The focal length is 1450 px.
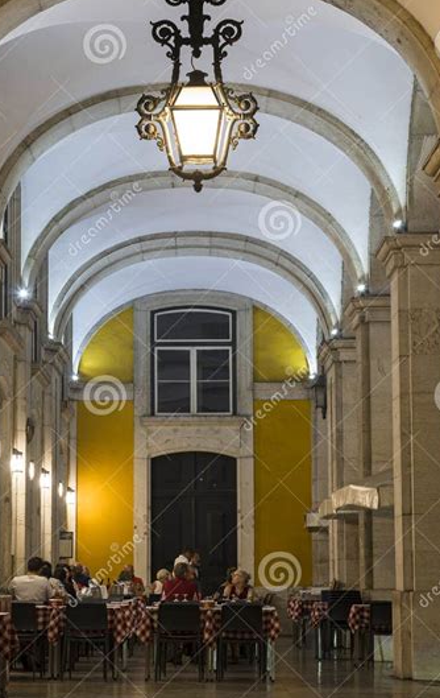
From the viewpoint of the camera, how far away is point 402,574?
1500 centimetres

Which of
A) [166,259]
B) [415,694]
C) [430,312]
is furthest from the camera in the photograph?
[166,259]

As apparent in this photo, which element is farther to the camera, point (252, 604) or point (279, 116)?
point (279, 116)

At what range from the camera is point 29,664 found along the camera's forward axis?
16.3m

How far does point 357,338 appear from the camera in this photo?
20.2 metres

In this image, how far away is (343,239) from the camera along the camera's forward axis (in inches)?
833

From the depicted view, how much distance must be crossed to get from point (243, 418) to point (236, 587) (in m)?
15.2

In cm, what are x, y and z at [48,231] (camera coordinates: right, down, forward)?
(-260, -177, 2189)

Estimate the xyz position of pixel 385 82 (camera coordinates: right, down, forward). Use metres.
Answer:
(1.86, -2.99, 16.33)

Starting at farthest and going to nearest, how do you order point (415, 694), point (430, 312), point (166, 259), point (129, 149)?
point (166, 259), point (129, 149), point (430, 312), point (415, 694)

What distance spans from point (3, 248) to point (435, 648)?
6927 millimetres

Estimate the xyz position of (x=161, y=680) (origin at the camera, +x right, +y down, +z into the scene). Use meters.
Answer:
(-0.60, 3.38, 14.94)

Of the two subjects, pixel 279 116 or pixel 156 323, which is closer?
pixel 279 116

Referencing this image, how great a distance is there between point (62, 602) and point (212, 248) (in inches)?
489

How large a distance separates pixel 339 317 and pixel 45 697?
13.6 meters

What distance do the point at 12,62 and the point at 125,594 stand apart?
9.40 metres

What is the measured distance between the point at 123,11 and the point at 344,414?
10420 millimetres

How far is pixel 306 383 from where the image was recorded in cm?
3266

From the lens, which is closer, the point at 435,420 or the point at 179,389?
the point at 435,420

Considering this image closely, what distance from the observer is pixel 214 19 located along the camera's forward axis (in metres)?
15.0

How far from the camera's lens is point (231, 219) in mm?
25986

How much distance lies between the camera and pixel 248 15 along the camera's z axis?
15.3 meters

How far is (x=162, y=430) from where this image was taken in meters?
32.5
